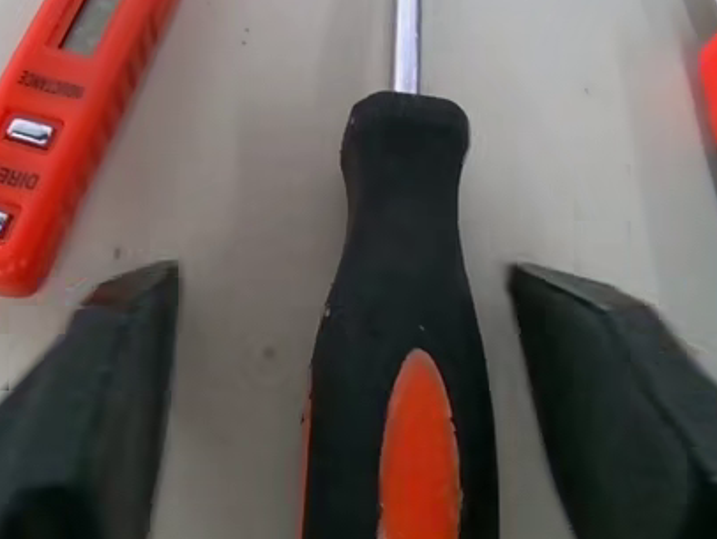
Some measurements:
Input: I want to know how far the surface at x=569, y=2 is from the camera.
Options: 0.28 m | 0.13 m | 0.56 m
Output: 0.13 m
Input: camera to the surface at x=488, y=25 distance pls
Options: 0.13 m | 0.21 m
Output: 0.13 m
Input: For the surface at x=537, y=216 and the surface at x=189, y=493, how much farther from the camera is the first? Round it.
Output: 0.03 m
Input: Say the depth of the surface at x=698, y=92.
Options: 0.08 m | 0.13 m
Output: 0.13 m
